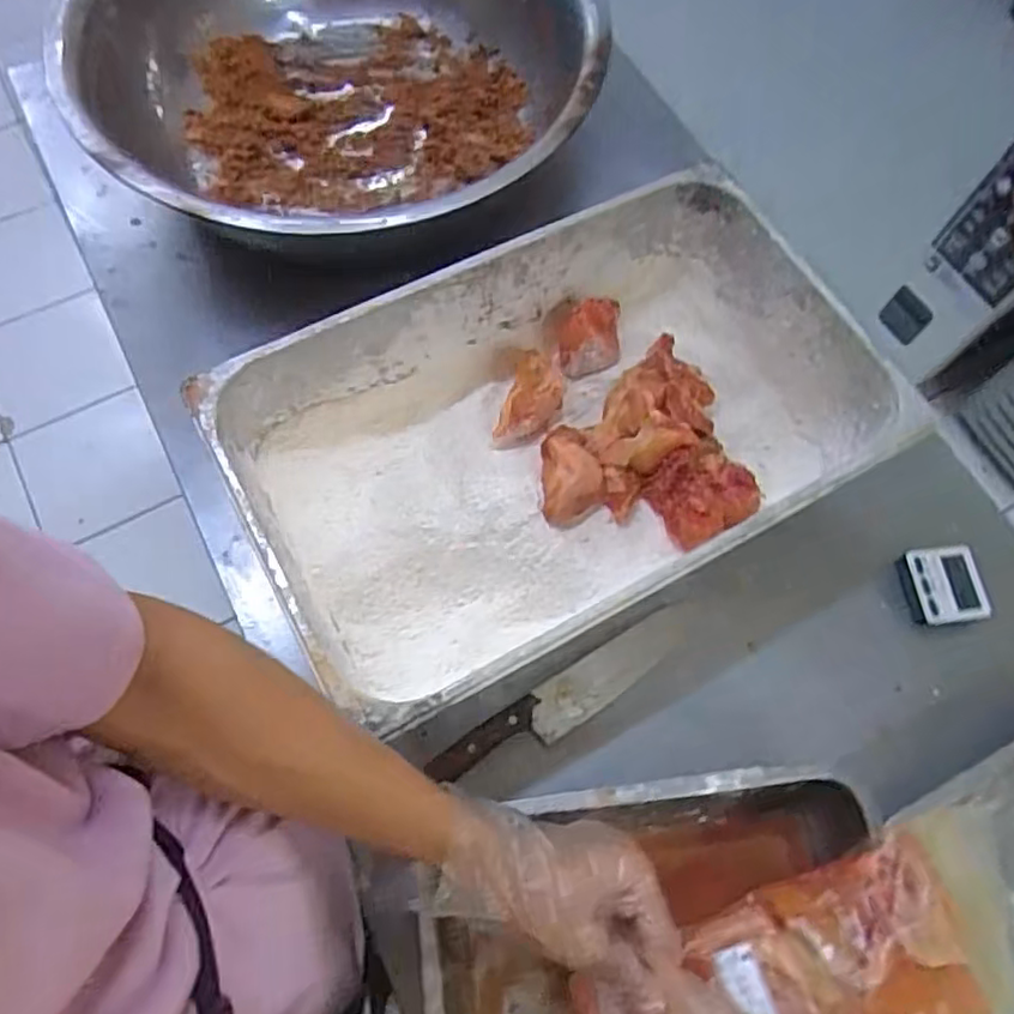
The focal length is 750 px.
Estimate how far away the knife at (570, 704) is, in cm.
64.7
